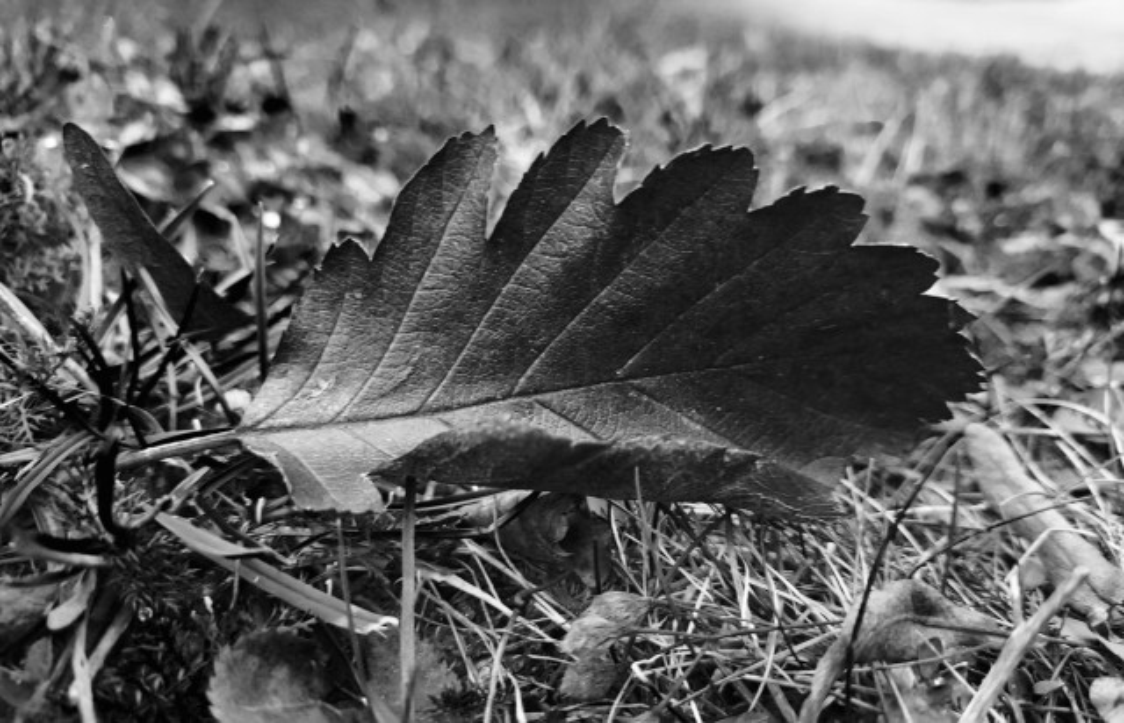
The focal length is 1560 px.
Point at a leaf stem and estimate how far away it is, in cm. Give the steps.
Pixel: (176, 448)
Edge pixels: (118, 462), (237, 434)
Apparent size = √((237 - 118)² + (462 - 434)²) = 122 px
True size ≈ 1.5 cm
Distance from the camera = focal length × true size / apparent size = 1560 × 1.5 / 122 = 19.2 cm
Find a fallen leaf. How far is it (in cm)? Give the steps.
Pixel: (608, 337)
Edge pixels: (276, 358), (961, 316)
Apparent size = √((961 - 276)² + (358 - 316)²) = 686 px
True size ≈ 8.5 cm
Distance from the camera = focal length × true size / apparent size = 1560 × 8.5 / 686 = 19.3 cm
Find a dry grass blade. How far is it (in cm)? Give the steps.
Pixel: (276, 579)
Edge pixels: (157, 520), (380, 630)
Apparent size = √((380 - 157)² + (630 - 520)²) = 249 px
True size ≈ 2.8 cm
Distance from the camera = focal length × true size / apparent size = 1560 × 2.8 / 249 = 17.5 cm
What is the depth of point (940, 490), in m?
0.23
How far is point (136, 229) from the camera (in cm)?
20.5
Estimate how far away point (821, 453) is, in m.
0.19
